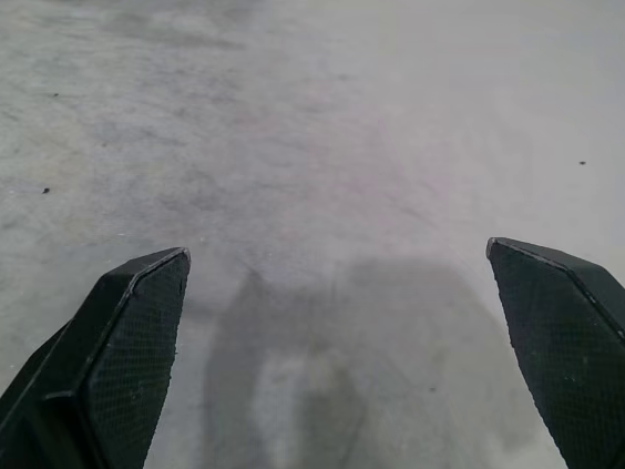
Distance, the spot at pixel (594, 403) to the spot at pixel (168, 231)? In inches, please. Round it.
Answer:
It comes to 5 in.
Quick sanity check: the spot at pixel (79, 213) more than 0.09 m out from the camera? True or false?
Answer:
true
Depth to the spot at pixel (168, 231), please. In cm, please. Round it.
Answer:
About 16 cm from the camera.
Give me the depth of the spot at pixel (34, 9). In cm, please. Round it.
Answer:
Somewhere near 23 cm.
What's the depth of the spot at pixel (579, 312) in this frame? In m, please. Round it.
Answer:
Somewhere near 0.07 m.
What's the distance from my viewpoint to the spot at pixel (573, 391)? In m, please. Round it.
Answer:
I'd say 0.07 m.
